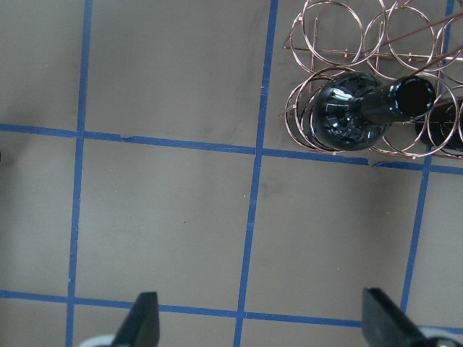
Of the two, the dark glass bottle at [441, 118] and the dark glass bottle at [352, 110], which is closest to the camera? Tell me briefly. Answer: That's the dark glass bottle at [352, 110].
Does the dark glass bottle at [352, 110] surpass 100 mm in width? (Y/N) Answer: N
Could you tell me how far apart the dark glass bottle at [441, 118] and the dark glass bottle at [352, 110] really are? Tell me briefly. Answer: roughly 181 mm
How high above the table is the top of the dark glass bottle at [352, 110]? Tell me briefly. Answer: Its top is 253 mm up.
